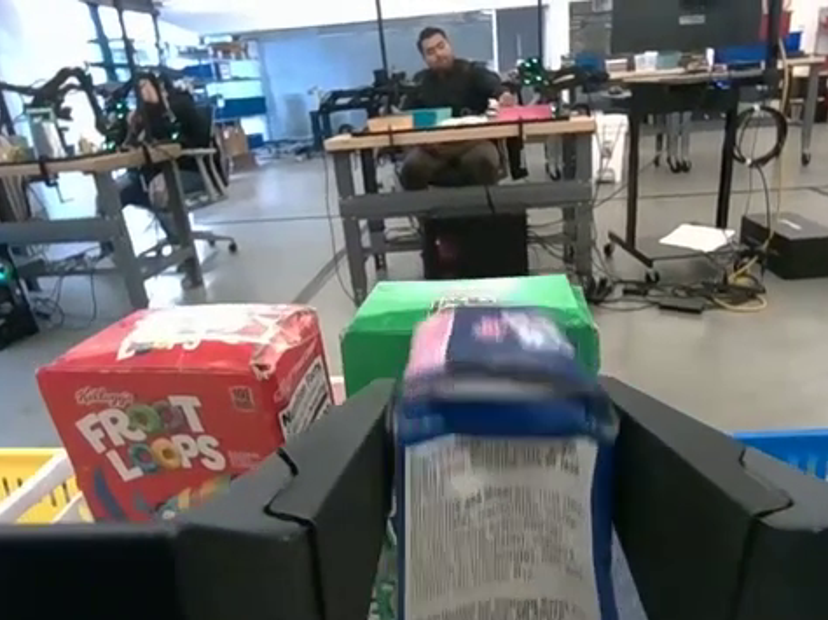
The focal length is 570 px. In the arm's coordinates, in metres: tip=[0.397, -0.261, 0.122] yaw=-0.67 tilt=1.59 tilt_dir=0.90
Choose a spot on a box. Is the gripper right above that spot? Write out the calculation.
Box: pixel (193, 386)
Spot straight below the gripper: (506, 406)
Gap right in the picture ~ -0.083 m
Gap up in the picture ~ 0.042 m
Picture right, in the arm's axes = (cos(yaw), sin(yaw)) = (cos(-0.67), sin(-0.67)) = (0.784, -0.621)
Picture up, in the arm's axes = (-sin(yaw), cos(yaw)) = (0.621, 0.784)
Move = gap right * picture right + gap up * picture up = -0.083 * (0.784, -0.621) + 0.042 * (0.621, 0.784) = (-0.039, 0.084) m
Target = tip + move = (0.397, -0.261) + (-0.039, 0.084) = (0.358, -0.177) m
Length of the move = sqrt((-0.039)**2 + 0.084**2) = 0.093 m
Lined up (within 0.02 m)? 0.093 >= 0.02, so no
